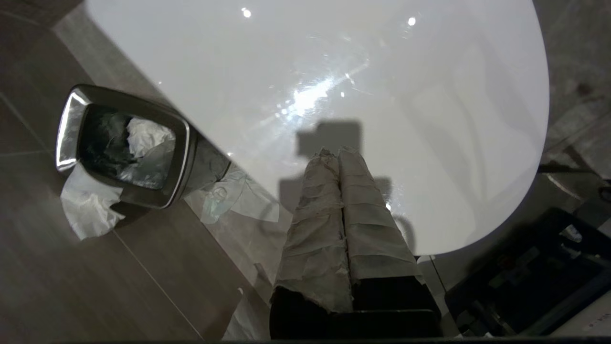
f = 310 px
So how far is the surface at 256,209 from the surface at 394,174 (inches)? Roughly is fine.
Approximately 21 inches.
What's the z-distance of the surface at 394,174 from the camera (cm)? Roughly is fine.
Approximately 36 centimetres.
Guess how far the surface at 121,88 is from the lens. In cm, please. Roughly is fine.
Approximately 79 centimetres.
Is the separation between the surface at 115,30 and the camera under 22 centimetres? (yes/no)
No.
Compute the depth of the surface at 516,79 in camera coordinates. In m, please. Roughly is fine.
Approximately 0.33 metres.
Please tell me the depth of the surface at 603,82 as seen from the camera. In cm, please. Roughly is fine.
Approximately 67 centimetres.
